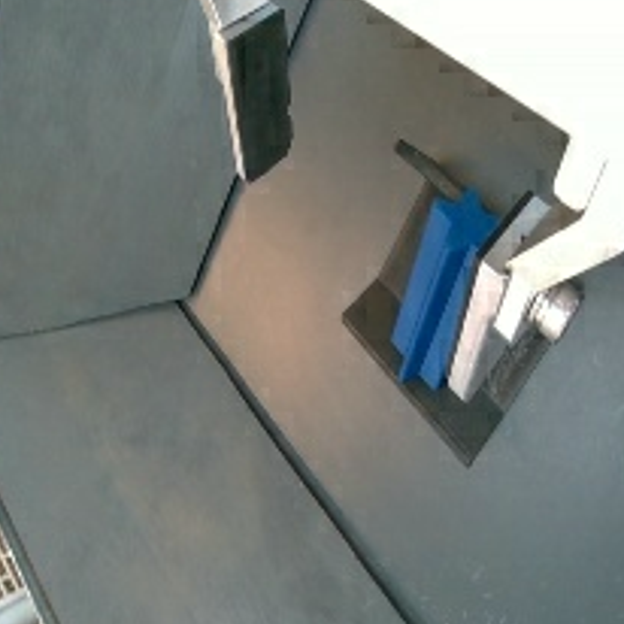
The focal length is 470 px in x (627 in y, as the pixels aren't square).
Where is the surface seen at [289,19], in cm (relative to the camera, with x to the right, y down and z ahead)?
(-1.8, -17.8, 39.0)

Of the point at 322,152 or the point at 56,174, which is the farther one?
the point at 56,174

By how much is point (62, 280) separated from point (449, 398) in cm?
36.6

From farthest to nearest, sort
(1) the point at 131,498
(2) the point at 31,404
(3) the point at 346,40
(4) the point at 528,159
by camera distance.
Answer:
(2) the point at 31,404, (1) the point at 131,498, (3) the point at 346,40, (4) the point at 528,159

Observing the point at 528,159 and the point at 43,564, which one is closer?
the point at 528,159

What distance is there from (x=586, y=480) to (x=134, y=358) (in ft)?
1.275

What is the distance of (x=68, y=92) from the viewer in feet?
1.313

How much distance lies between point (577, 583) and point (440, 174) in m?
0.222

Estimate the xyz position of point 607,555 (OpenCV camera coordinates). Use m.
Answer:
(0.191, 0.118, 0.290)

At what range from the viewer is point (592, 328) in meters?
0.291

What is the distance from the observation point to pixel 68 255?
45.0cm

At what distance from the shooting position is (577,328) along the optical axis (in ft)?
0.972

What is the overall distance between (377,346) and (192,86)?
22.7 cm

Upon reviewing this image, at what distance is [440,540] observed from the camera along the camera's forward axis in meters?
0.350

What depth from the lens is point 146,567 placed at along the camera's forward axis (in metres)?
0.382

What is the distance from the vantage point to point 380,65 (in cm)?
36.3

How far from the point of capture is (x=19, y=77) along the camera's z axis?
394mm

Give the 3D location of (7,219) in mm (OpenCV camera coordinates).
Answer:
(-272, -62, 435)

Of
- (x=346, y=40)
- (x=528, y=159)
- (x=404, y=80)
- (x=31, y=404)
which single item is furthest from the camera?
(x=31, y=404)

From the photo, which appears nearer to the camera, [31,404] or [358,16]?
[358,16]

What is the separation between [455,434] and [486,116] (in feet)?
0.539

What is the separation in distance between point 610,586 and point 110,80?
46.5 cm

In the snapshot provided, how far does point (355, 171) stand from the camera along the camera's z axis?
0.377m
